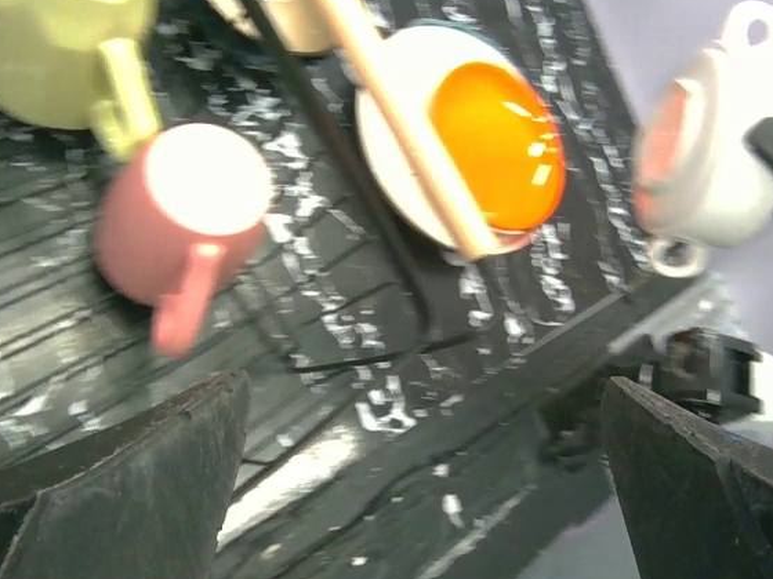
Looking from the camera, should the label 'the yellow-green mug at 50,32 is on the left of the pink mug at 185,207' be rejected?
No

If the image were flipped so that left becomes right, which side of the pink mug at 185,207 would the yellow-green mug at 50,32 be on, left or right?
Right

If the photo is rotated 90 degrees clockwise, which ends up farther right: the yellow-green mug at 50,32 or the pink mug at 185,207?
The yellow-green mug

